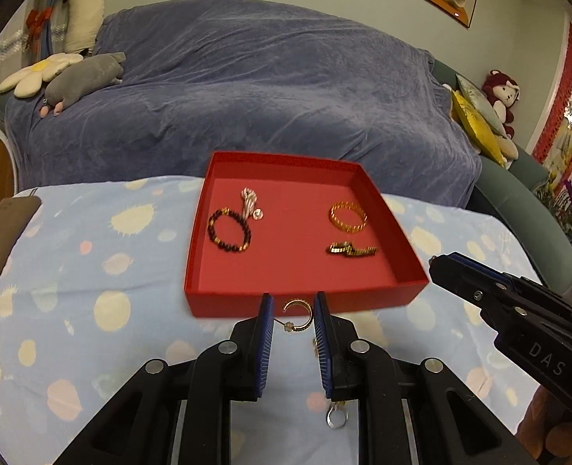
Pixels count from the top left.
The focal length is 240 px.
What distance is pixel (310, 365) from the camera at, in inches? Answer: 7.7 in
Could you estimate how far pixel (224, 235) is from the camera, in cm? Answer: 28.8 cm
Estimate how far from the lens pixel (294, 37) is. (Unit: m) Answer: 0.886 m
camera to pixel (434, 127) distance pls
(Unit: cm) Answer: 95.2 cm
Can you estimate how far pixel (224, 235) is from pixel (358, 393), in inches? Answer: 9.9 in
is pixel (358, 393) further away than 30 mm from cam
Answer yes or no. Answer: Yes
